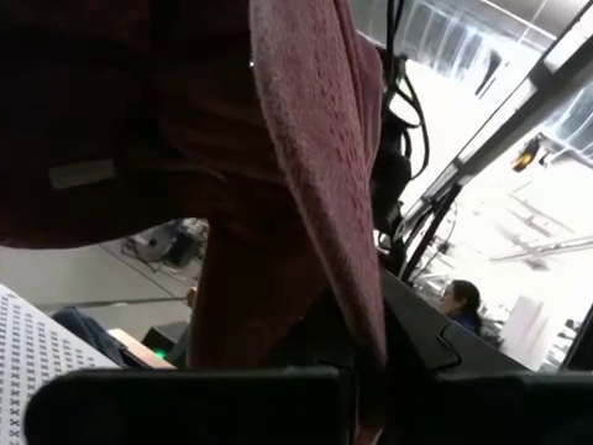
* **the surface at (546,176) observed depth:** 3.14 meters
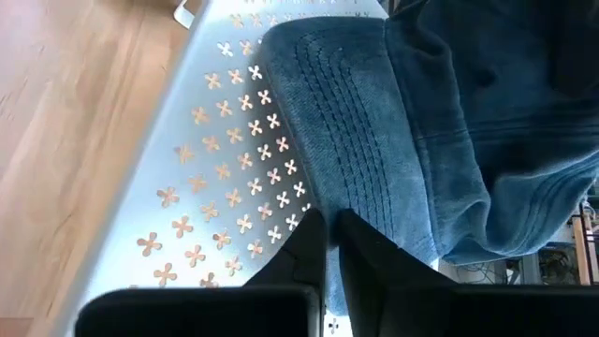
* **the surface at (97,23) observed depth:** 0.21 meters
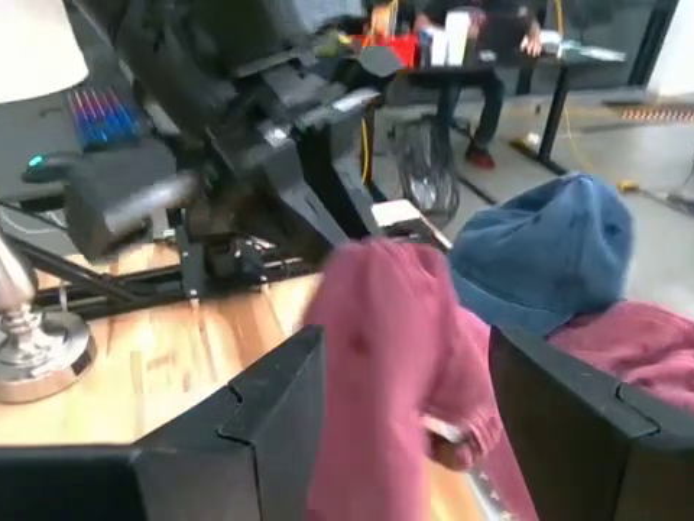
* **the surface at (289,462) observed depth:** 0.08 meters
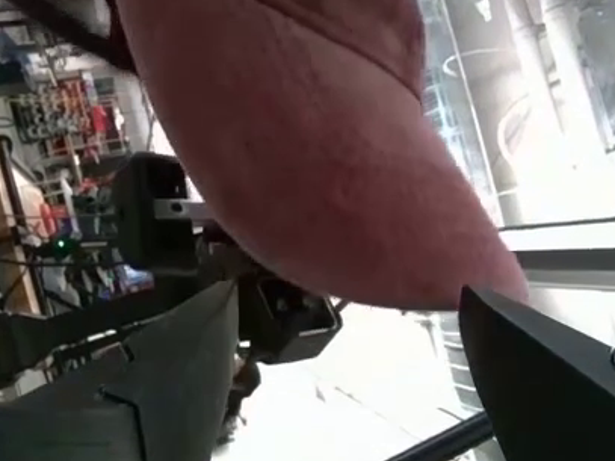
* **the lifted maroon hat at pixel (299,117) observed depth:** 0.12 meters
